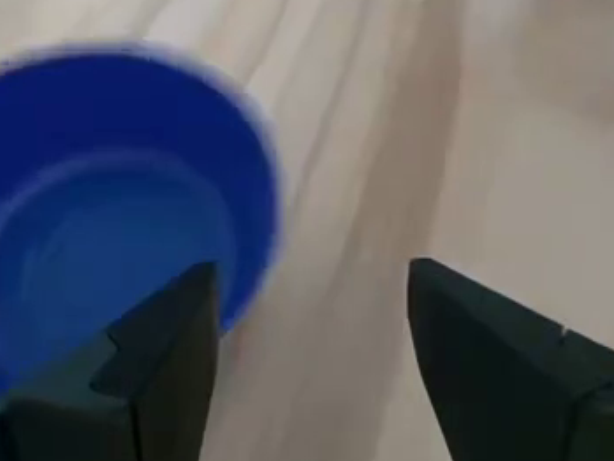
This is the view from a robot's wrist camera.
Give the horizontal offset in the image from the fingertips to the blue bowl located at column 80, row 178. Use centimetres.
8.2 cm left.
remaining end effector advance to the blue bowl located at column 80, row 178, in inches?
4.3 in.
